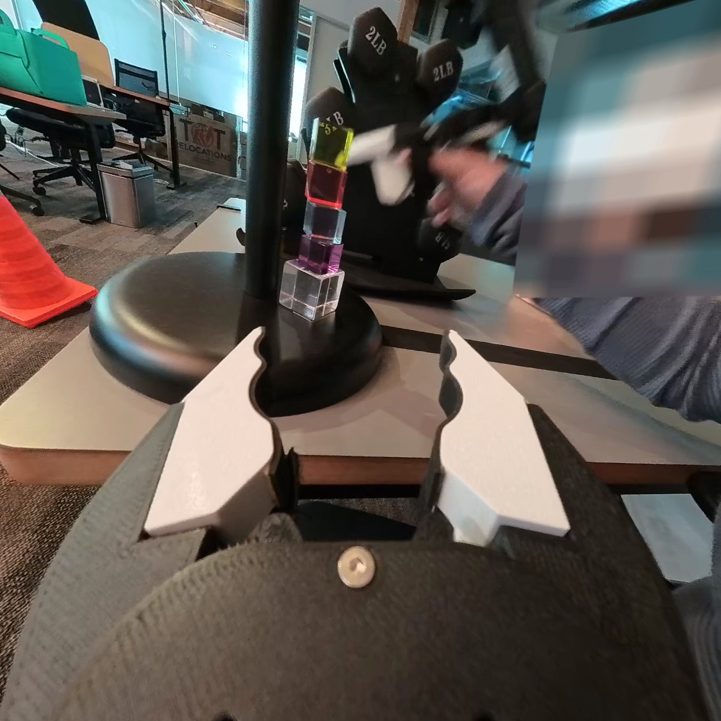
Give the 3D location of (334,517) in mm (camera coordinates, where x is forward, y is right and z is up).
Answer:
(245, -21, -127)

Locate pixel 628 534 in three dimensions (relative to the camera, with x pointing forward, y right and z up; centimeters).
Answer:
(5.9, 5.2, -3.4)

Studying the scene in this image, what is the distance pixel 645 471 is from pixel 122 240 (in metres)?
2.757

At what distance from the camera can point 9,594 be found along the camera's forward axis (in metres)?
0.584

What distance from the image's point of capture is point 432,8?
448.4 centimetres

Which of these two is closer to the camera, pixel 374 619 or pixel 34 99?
pixel 374 619

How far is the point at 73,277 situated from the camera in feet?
5.096

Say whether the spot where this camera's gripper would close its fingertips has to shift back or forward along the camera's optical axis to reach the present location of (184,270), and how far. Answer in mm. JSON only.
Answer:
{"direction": "forward", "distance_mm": 124}

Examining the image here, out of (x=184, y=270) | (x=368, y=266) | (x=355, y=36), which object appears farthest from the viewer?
(x=368, y=266)

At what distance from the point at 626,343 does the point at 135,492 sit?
365 mm

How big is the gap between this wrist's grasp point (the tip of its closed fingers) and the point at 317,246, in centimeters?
11.5

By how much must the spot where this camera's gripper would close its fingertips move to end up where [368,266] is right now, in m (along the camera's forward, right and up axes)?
(0.369, 0.013, 0.147)

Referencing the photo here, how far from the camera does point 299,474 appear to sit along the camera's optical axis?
19.5cm

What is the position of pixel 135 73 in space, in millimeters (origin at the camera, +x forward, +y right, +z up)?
(3578, -2658, 3396)

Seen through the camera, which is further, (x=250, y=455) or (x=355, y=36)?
(x=355, y=36)

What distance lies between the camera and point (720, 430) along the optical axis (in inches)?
14.56

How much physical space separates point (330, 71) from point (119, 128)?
3.225 metres

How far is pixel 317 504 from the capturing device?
10.22 inches

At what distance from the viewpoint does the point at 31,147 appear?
334.6cm

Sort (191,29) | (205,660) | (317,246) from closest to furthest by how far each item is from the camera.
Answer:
1. (205,660)
2. (317,246)
3. (191,29)

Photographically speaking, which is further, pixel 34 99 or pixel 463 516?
pixel 34 99

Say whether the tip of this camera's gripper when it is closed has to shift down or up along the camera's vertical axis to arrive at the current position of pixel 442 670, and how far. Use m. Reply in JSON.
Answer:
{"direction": "down", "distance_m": 0.056}

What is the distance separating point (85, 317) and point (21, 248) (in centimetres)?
30.8

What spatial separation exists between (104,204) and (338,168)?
2959mm

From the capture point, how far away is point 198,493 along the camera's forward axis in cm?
6.5

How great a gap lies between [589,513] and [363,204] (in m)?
0.478

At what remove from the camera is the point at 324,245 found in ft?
0.763
